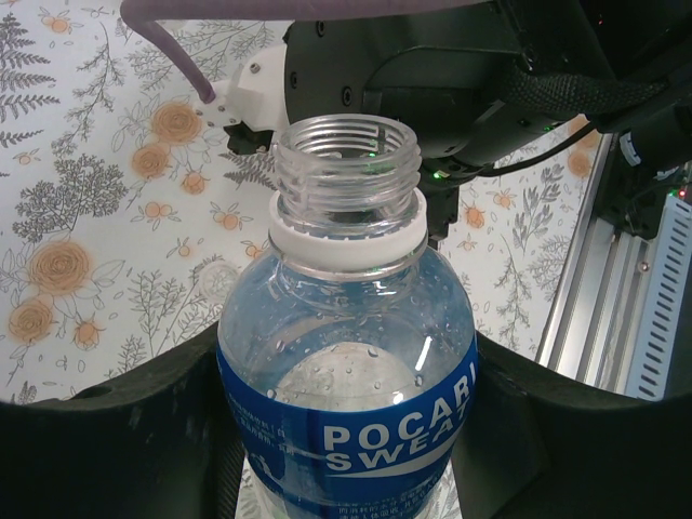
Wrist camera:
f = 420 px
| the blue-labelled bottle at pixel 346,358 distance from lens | 8.0 cm |
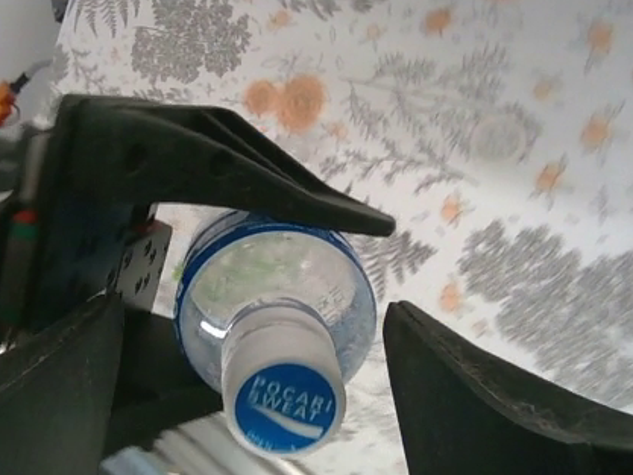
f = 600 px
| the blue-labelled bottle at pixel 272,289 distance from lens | 17.5 cm |
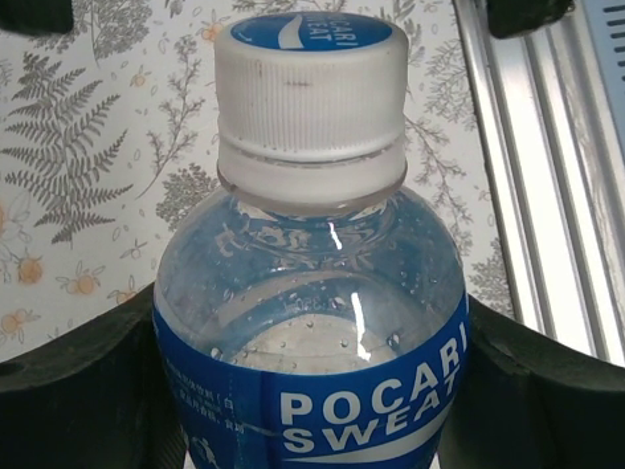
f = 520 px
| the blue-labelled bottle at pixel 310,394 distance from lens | 7.7 cm |
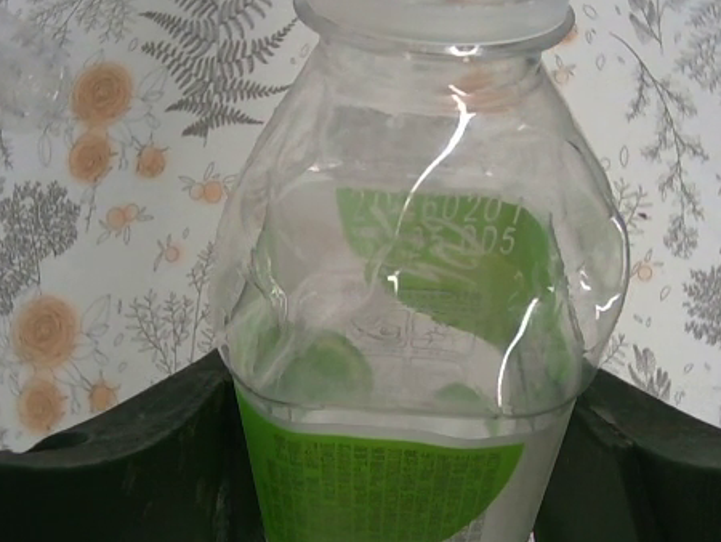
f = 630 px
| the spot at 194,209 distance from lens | 37.1 cm |
